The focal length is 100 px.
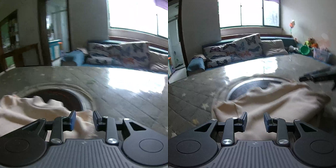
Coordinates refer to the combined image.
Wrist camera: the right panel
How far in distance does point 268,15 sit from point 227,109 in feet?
11.066

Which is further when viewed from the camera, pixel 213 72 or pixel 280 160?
pixel 213 72

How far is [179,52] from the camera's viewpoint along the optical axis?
10.234 ft

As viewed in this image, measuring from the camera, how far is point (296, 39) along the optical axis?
2.415 m

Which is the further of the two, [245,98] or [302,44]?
[302,44]

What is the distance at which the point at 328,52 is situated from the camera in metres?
1.688

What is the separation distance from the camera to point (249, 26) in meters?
2.441

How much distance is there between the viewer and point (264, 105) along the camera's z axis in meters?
0.218

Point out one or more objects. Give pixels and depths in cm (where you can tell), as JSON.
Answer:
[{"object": "round sunken burner", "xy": [249, 86]}, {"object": "bright window", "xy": [248, 13]}, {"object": "counter", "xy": [184, 93], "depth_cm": 32.3}, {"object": "cream garment", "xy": [267, 102], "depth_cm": 23.7}]

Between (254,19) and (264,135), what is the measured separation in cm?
313.1

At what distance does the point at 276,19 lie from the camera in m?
2.745

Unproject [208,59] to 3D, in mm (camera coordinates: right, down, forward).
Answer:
(-744, -418, 1492)

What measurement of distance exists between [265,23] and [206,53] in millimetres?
2206

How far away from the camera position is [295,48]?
212.4 cm

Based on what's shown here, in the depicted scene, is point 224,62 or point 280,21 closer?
point 224,62

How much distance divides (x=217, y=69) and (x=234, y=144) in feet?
1.609

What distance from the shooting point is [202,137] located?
6.0cm

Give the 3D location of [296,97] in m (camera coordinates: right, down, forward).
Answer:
(0.107, 0.033, 0.215)
